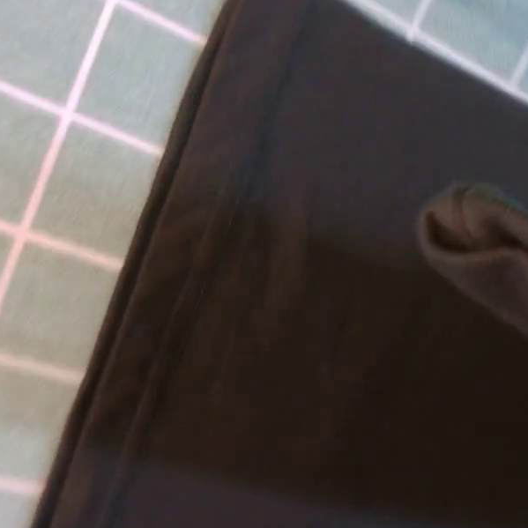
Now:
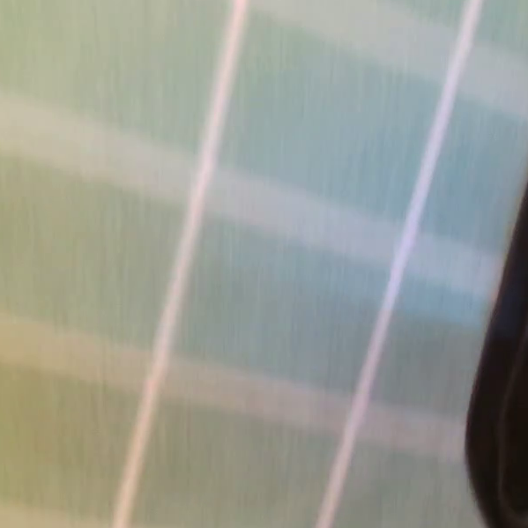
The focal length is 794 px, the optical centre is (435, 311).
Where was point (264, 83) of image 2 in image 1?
out of view
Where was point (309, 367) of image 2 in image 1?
out of view
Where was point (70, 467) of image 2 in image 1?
out of view
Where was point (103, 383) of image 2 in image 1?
out of view
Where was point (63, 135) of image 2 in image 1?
out of view
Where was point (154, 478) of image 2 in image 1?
out of view
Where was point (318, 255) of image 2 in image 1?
out of view
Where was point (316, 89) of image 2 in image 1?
out of view
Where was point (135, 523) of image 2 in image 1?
out of view
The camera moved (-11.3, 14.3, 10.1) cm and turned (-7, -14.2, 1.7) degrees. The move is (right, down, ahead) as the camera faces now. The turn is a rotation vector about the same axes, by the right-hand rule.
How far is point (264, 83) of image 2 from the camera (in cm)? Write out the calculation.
Same point in image 1: out of view, so can't triangulate
Depth by eye ≈ 17.3 cm
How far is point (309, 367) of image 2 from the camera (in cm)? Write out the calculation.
Same point in image 1: out of view, so can't triangulate
Depth by eye ≈ 19.3 cm
